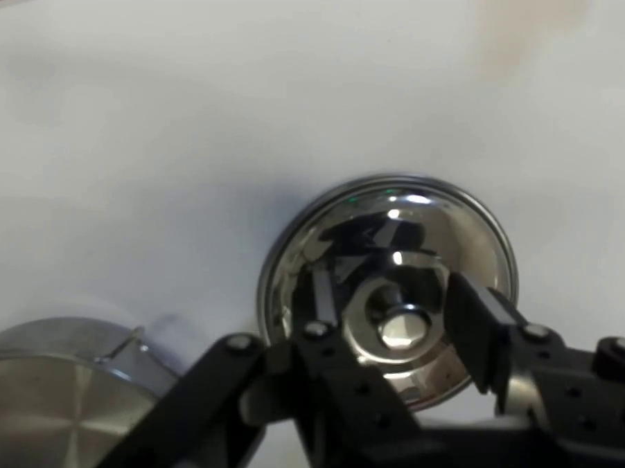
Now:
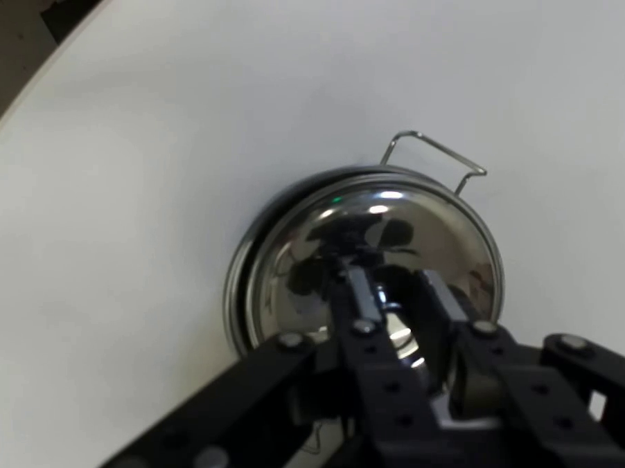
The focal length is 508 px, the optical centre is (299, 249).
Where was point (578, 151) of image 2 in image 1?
hidden
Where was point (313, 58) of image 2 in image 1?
[109, 187]
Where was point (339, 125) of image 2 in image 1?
[121, 267]
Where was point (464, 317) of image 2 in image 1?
on the gripper
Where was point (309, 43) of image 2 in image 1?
[109, 171]
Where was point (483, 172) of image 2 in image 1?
hidden
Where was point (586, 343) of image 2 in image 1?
on the gripper
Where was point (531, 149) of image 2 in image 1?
hidden
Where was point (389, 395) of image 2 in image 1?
on the gripper
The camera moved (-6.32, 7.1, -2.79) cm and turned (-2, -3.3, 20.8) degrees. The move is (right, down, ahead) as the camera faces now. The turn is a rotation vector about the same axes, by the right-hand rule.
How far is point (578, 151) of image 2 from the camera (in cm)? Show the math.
Match in image 1: hidden, so can't triangulate
Depth by eye ≈ 22.3 cm
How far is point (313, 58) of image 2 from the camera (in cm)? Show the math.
Match in image 1: (109, 187)
Lens distortion: small
With the camera's turn undone = (109, 187) rotated by (2, 3.3, -20.8) degrees = (128, 236)
Disparity in x = 128 − 313 = -185 px
Pixels from centre = 128 − 299 = -171 px
Depth = (focal length × move right − pixels from centre × move ahead) ÷ disparity = (508 × (-6.32) − (-171) × (-2.79)) ÷ (-185) = (-3210.56 − 477.09) ÷ (-185) = -3687.65 ÷ (-185) = 19.9 cm
